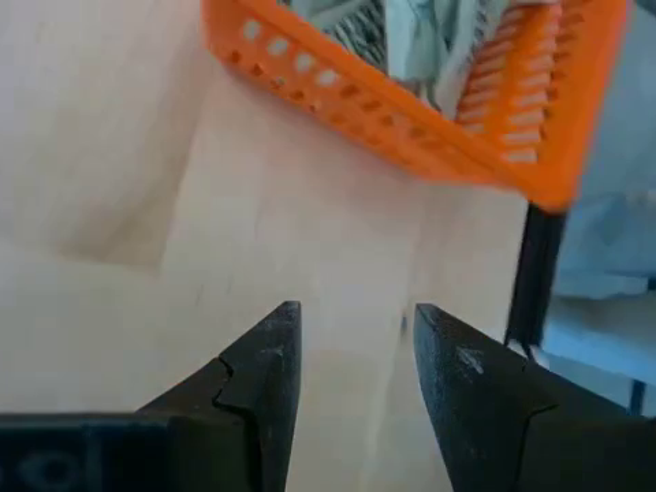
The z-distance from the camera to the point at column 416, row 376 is 17.0 centimetres.
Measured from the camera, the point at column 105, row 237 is 12.7 centimetres away.
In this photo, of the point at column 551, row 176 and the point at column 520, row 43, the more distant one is the point at column 520, row 43.
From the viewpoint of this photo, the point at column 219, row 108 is 14.1 centimetres away.
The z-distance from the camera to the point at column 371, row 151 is 16.0 centimetres.
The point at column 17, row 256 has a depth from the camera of 11.8 centimetres.
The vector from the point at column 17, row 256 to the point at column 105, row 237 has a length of 2.3 centimetres.
